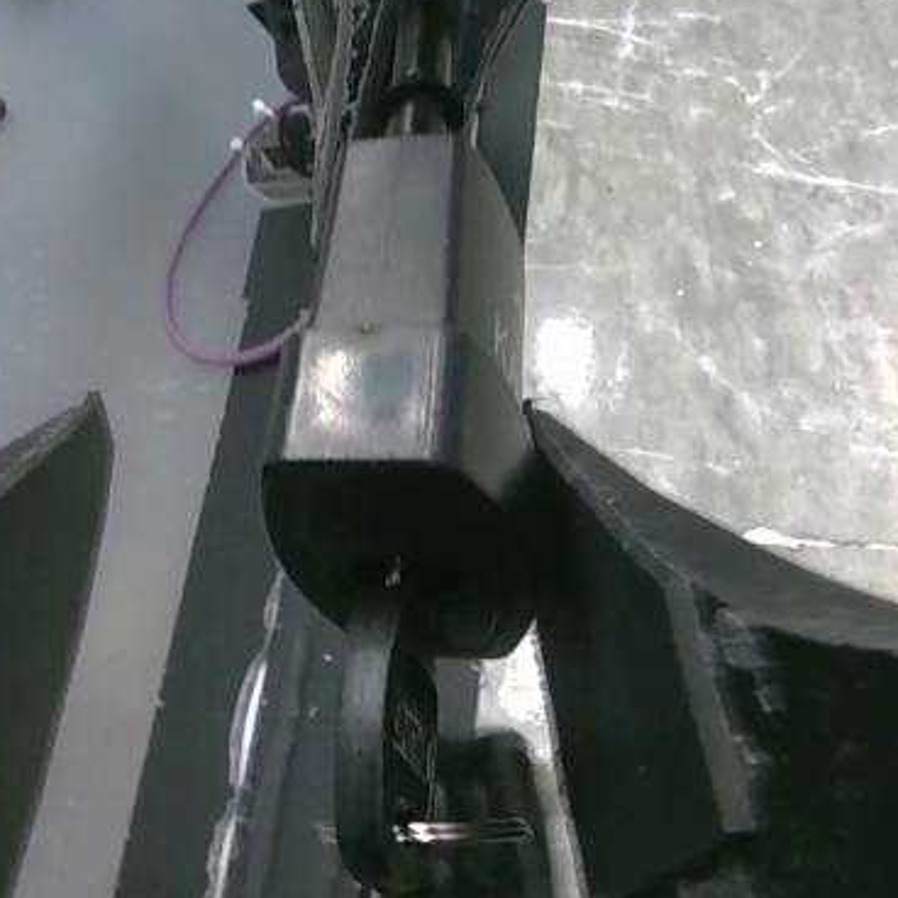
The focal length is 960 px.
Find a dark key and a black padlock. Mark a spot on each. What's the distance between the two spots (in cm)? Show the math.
Dark key: pixel (384, 769), depth ≈ 9.4 cm
Black padlock: pixel (401, 462), depth ≈ 9.8 cm
Gap in the image plane ≈ 3.0 cm
Depth gap = 9.8 - 9.4 = 0.4 cm
Distance = √(gap in the image plane² + depth gap²) = √(3.0² + 0.4²) = 3.0 cm
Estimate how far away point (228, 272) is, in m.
0.588
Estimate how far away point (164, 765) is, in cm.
44.2
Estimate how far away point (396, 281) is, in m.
0.113
